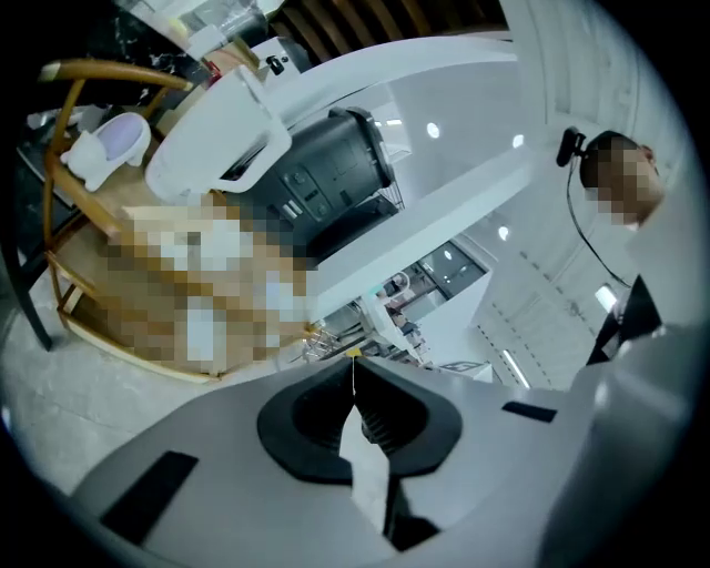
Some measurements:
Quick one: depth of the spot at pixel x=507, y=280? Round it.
2.29 metres
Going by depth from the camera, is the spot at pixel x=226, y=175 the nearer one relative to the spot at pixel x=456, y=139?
Yes
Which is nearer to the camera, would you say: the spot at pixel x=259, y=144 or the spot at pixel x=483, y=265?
The spot at pixel x=259, y=144
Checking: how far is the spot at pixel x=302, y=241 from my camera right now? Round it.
1.03 metres
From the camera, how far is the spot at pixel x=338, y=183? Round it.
0.85 metres
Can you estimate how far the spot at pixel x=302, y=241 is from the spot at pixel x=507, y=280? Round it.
3.26 metres
